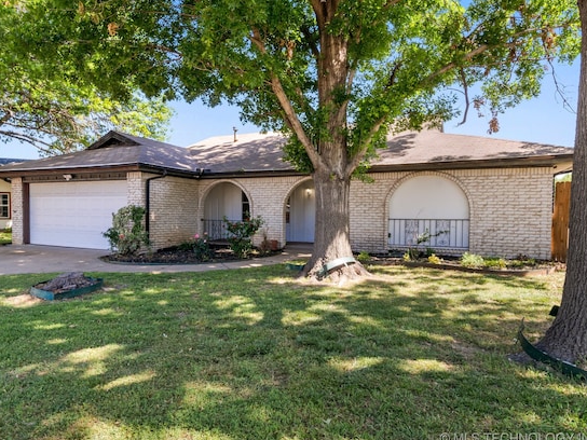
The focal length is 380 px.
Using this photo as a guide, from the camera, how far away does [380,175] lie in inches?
478

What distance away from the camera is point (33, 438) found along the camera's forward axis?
256cm

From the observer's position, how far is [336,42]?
8.06 meters

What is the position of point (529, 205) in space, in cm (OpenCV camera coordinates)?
(641, -40, 1032)

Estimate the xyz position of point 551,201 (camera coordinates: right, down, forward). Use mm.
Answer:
(6860, -502, 10085)

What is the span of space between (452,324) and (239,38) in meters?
5.36

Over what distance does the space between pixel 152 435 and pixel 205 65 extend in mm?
6510

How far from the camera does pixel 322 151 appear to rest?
322 inches

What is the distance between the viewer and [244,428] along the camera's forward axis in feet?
8.74

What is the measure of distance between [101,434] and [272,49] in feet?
24.6

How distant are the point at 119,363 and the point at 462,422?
3107 mm

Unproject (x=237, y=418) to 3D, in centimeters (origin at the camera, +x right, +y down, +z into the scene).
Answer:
(-41, 147, 278)

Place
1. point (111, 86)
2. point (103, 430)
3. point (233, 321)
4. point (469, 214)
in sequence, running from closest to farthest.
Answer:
point (103, 430), point (233, 321), point (111, 86), point (469, 214)

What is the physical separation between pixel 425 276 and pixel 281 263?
12.5ft

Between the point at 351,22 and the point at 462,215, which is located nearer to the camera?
the point at 351,22

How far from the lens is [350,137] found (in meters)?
8.13

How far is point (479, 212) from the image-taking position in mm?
10993

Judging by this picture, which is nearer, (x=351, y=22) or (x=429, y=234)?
(x=351, y=22)

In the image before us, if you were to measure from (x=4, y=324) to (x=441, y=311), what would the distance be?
6.06 meters

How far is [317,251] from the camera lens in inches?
321

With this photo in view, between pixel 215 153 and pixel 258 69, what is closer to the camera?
pixel 258 69

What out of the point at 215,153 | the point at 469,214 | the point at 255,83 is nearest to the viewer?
the point at 255,83

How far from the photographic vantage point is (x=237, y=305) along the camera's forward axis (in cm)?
593
